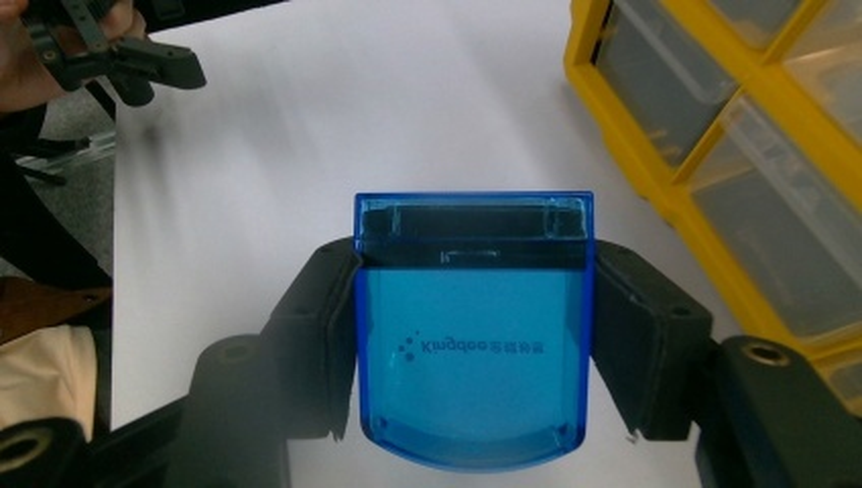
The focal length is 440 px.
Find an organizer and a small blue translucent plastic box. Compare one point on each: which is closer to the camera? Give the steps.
Organizer: pixel (716, 82), depth ≈ 22.4 cm
Small blue translucent plastic box: pixel (474, 279), depth ≈ 8.4 cm
Depths: 8.4 < 22.4
Closer: small blue translucent plastic box
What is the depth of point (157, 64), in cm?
23.2
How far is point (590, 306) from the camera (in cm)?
8.6
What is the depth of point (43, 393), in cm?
36.1
